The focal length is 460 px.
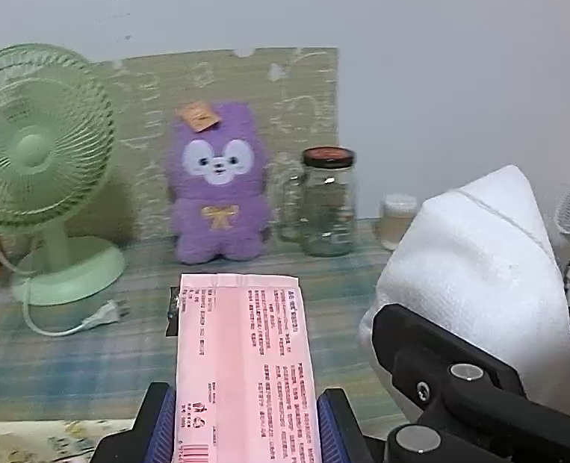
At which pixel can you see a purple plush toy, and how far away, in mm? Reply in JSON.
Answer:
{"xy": [217, 190], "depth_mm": 595}

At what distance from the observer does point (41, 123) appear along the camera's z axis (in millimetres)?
423

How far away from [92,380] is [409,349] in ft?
1.259

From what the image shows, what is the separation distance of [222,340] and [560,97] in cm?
87.2

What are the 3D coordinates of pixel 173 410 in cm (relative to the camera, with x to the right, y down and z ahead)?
(-2.8, 4.6, 11.0)

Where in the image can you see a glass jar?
[326,204]

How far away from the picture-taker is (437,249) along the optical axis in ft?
0.410

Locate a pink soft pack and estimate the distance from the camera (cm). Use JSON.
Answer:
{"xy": [247, 399], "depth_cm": 11.5}

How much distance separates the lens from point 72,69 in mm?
429

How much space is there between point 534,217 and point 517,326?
44 mm

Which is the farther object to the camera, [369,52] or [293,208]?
[293,208]

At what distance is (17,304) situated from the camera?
0.525m

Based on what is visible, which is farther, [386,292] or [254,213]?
[254,213]

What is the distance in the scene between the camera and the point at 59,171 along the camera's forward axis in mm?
453

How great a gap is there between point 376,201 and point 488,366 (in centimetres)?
67.8

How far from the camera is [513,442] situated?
0.215ft

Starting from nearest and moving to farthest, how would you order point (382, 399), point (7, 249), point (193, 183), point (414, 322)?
point (414, 322), point (382, 399), point (193, 183), point (7, 249)

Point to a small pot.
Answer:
(398, 218)

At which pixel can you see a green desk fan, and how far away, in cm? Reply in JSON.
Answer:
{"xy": [28, 174], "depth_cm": 42.5}

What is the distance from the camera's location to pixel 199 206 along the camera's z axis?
0.599 m

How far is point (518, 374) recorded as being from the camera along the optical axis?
0.087m

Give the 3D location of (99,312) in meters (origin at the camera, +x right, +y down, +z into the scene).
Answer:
(-0.209, 0.090, 0.486)
